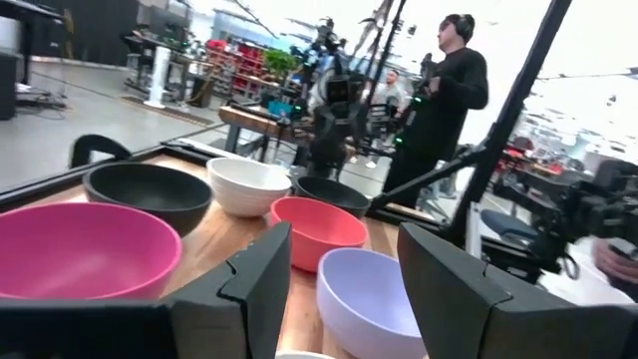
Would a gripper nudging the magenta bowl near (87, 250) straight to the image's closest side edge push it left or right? Left.
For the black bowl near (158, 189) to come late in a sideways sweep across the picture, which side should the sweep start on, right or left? Right.
